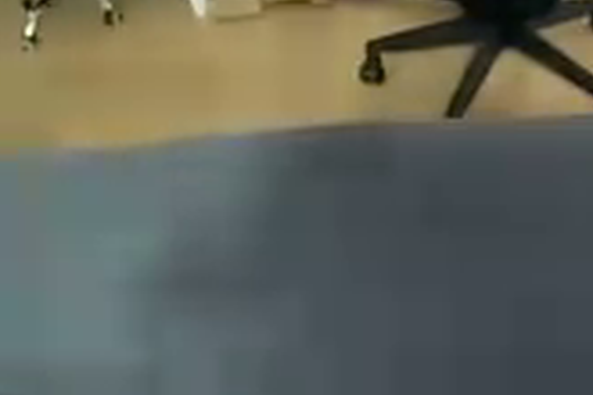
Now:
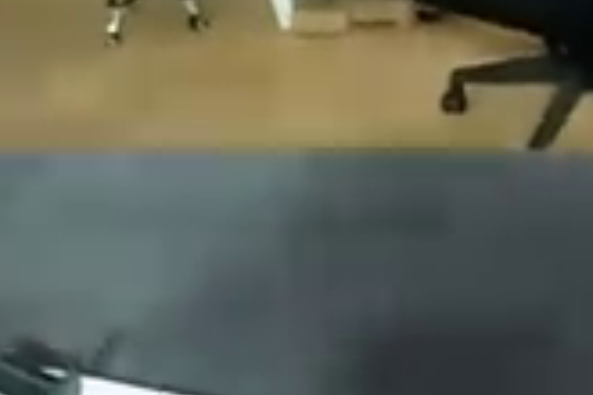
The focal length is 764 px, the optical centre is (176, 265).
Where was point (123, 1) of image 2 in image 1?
[39, 3]
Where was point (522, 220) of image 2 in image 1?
[386, 197]
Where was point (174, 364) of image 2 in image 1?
[39, 377]
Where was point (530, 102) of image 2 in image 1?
[446, 66]
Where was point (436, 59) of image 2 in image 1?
[352, 32]
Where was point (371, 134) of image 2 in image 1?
[291, 114]
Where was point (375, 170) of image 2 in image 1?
[237, 159]
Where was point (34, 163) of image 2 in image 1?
out of view
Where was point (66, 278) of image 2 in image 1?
out of view
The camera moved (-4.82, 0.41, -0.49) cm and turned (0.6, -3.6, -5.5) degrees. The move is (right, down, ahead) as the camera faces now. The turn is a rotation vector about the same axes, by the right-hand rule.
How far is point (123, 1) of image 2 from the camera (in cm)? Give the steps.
Match in image 1: (39, 3)
Lens distortion: too large to triangulate
Estimated depth ≈ 249.2 cm
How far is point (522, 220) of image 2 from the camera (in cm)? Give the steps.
Match in image 1: (386, 197)
Lens distortion: too large to triangulate
Estimated depth ≈ 35.4 cm
